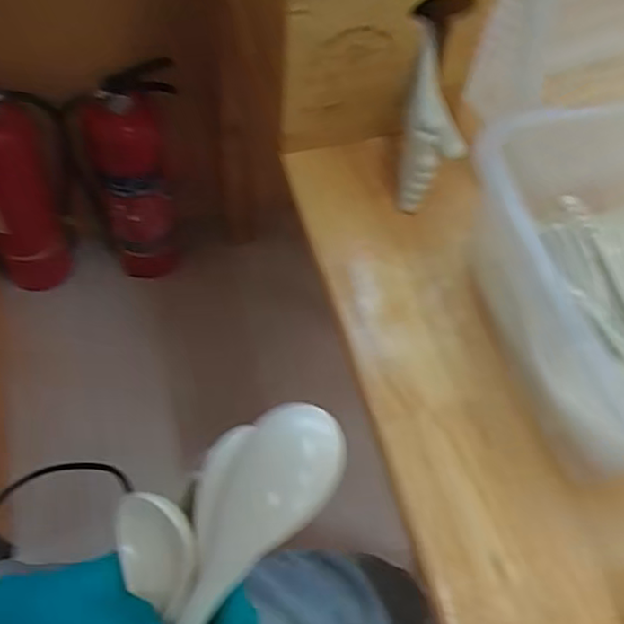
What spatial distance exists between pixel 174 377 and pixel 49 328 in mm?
265

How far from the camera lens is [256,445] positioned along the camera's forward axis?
287 millimetres

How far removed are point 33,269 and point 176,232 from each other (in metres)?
0.287

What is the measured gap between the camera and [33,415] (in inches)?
53.80

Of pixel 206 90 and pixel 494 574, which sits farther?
pixel 206 90

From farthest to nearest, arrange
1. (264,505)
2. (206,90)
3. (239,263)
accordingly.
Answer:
1. (239,263)
2. (206,90)
3. (264,505)

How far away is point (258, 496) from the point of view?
0.293 metres

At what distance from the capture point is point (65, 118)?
3.501 feet

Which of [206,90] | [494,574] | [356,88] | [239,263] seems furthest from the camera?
[239,263]

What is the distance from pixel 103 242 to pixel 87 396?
32.5 centimetres

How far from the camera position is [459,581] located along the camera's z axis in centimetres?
39.8

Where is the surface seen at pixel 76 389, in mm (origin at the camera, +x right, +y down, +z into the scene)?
(-481, 158, 1370)

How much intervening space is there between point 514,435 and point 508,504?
0.161ft

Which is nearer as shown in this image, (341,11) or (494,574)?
(494,574)

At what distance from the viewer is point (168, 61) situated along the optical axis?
1.018 meters

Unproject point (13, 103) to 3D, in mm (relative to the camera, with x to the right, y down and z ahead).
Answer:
(-454, -317, 1021)

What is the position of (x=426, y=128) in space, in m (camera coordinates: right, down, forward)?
(0.083, -0.133, 0.486)

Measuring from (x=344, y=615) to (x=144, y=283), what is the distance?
3.212 ft

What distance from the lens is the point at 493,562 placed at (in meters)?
0.402

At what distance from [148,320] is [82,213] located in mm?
256

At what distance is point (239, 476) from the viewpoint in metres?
0.293

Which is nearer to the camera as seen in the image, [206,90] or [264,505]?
[264,505]

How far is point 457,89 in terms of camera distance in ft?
1.862
